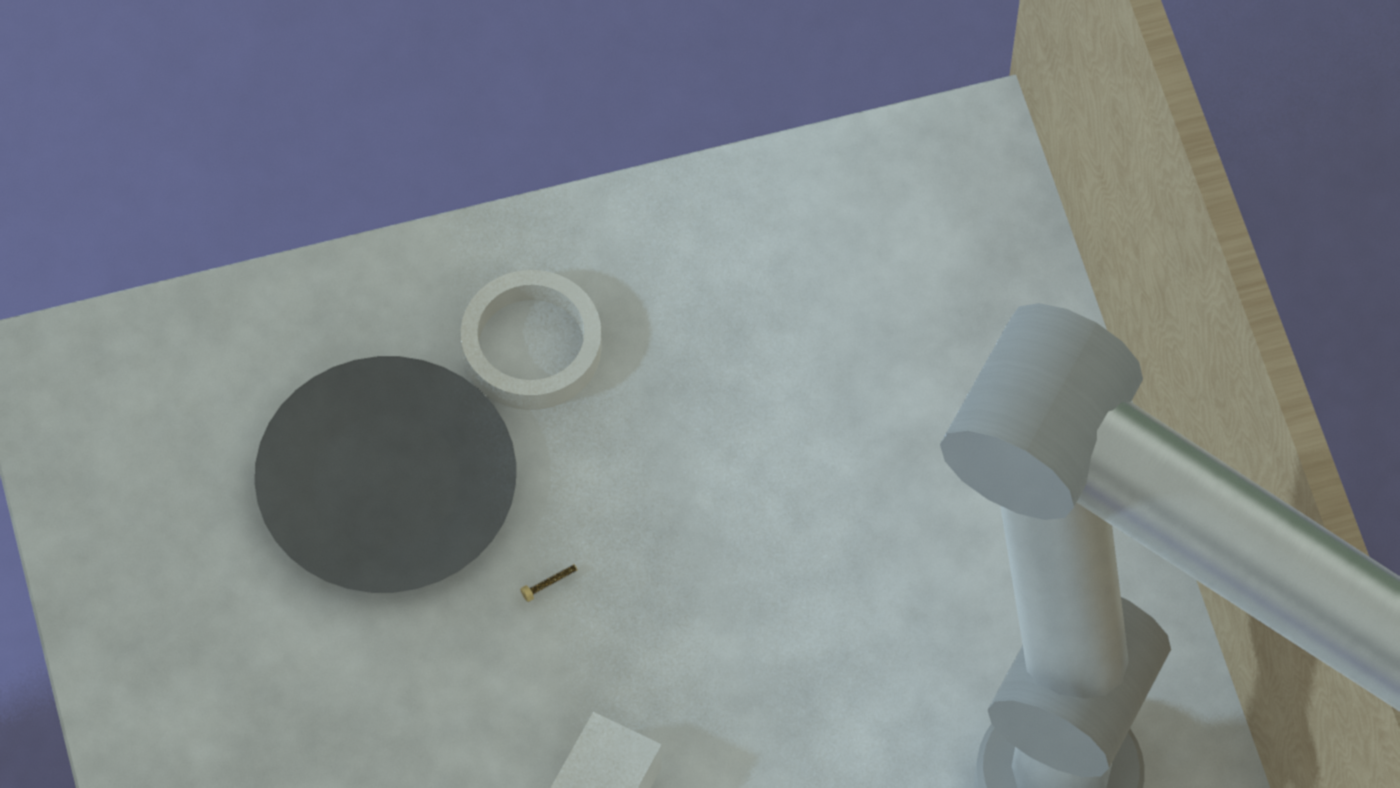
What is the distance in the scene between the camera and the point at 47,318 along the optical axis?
137.43 inches

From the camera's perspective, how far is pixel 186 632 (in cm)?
338.4

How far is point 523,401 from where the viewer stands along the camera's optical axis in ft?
11.323

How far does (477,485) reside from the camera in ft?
11.241

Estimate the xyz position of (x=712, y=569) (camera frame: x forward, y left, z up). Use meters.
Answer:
(3.410, -0.009, -0.123)

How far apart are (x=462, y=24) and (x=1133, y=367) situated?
5.959 ft

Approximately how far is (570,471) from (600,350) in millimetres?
94

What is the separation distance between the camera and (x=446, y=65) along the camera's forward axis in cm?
456.5

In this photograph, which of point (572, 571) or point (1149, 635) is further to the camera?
point (572, 571)

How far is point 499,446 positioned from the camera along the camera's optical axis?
3433mm

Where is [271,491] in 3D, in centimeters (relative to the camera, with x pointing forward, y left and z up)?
(341.6, 30.0, -6.8)

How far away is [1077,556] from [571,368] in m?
0.595

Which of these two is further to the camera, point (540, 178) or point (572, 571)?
point (540, 178)

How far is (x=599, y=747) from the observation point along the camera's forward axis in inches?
130.02

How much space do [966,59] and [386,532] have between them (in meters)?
1.316

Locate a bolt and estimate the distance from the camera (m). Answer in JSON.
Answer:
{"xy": [546, 583], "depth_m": 3.396}

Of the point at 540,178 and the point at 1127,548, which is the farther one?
the point at 540,178

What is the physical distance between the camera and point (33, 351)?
11.414 ft
